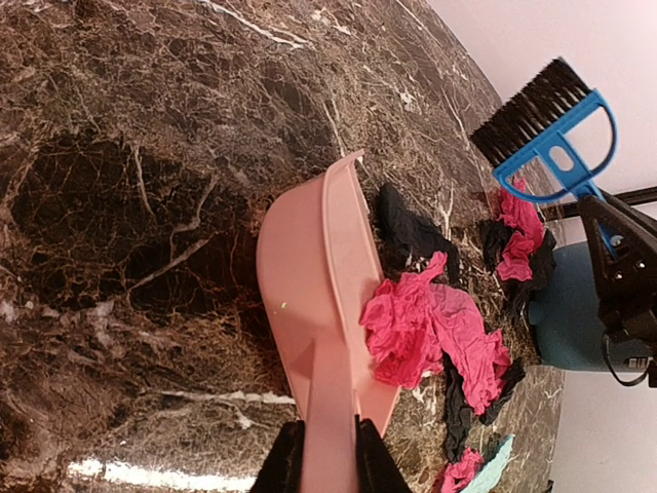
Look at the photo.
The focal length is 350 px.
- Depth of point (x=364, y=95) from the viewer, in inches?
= 10.5
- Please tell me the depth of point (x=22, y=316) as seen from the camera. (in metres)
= 0.105
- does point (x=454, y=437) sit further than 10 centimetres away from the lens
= Yep
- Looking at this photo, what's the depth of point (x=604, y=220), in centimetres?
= 19.4
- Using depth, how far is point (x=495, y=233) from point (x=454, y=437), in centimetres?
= 23.6
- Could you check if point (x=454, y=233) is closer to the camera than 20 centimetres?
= Nope
